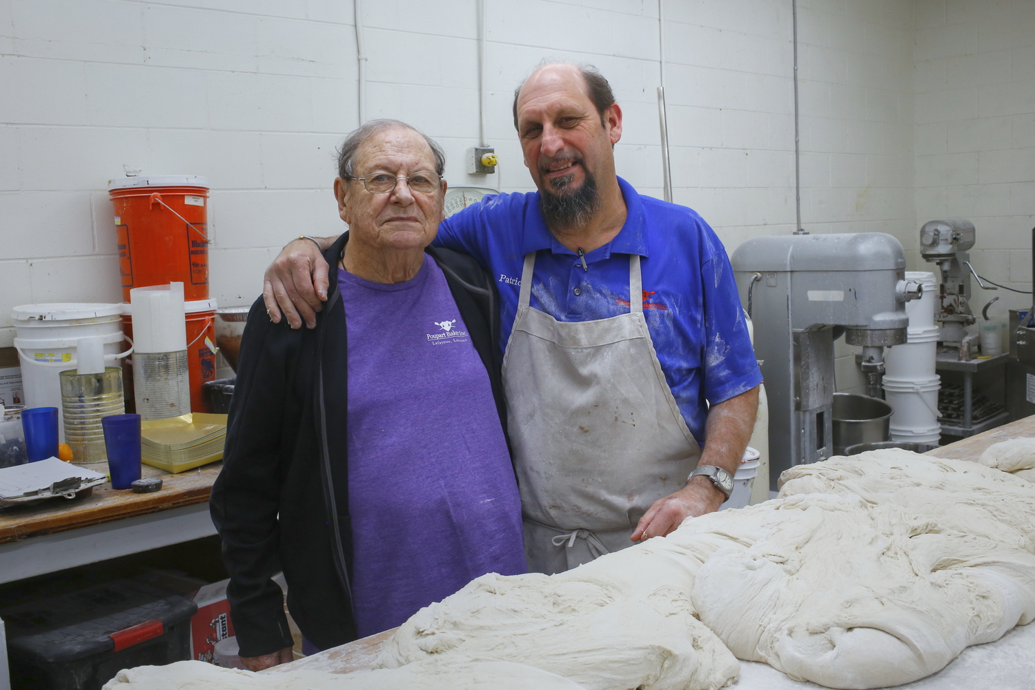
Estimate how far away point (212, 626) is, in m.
2.080
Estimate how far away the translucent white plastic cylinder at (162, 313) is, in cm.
210.9
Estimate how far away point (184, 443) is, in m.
1.985
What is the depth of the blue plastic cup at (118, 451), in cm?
178.4
